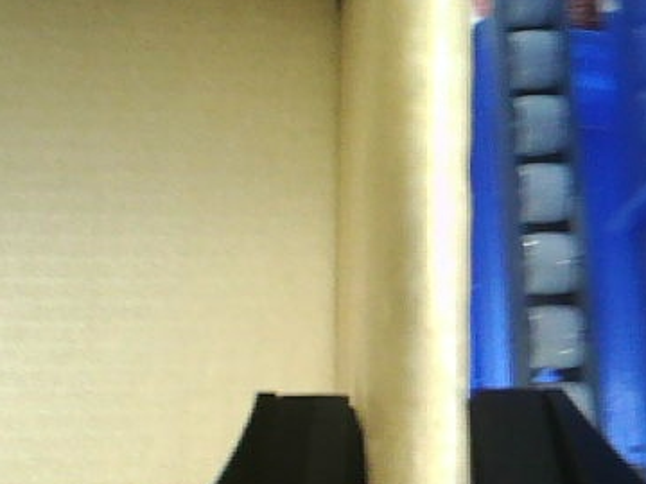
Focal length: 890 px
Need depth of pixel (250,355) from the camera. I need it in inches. 12 inches.
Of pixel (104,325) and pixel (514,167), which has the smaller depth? Pixel (104,325).
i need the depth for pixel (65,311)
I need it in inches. 12 inches.
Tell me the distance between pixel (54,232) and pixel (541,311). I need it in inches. 8 inches.
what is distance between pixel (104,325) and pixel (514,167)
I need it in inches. 8 inches.
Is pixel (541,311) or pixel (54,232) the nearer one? Pixel (54,232).
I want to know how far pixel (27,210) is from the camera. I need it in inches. 12 inches.
